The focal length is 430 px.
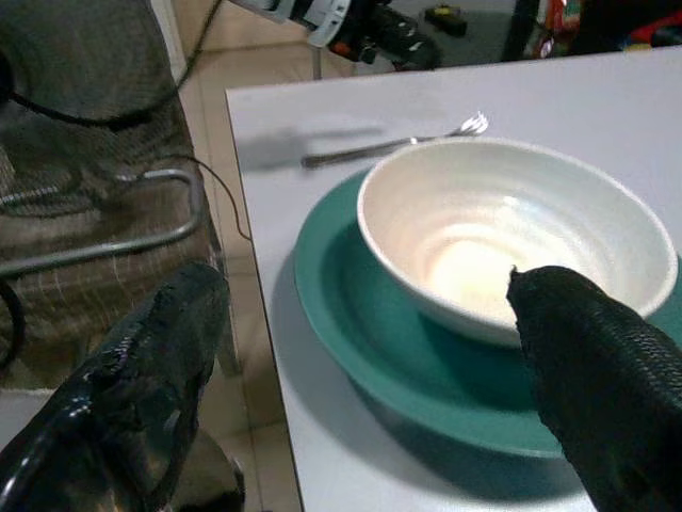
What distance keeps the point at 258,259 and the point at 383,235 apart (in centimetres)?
9.2

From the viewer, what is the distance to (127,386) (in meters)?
0.062

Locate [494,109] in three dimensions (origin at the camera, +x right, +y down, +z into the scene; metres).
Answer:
(0.162, -0.150, 0.452)

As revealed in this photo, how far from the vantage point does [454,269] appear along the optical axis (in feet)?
0.883

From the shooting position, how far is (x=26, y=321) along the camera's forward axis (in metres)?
0.650

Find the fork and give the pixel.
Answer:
(394, 143)

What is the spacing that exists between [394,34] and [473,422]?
27.5cm

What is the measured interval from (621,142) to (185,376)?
0.461m

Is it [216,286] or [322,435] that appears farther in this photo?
[322,435]

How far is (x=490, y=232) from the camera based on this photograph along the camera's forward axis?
0.920ft

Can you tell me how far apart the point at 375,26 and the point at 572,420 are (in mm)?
321

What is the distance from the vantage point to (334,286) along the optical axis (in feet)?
0.829

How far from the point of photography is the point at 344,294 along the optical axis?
0.834ft

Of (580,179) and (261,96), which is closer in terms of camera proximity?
(580,179)

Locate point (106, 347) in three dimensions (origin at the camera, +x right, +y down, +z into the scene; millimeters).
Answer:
(-35, 14, 65)

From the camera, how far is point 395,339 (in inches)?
9.43

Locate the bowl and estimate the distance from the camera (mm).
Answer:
(510,228), 277 mm

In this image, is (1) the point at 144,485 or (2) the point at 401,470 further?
(2) the point at 401,470

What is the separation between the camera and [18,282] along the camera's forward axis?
62.7cm
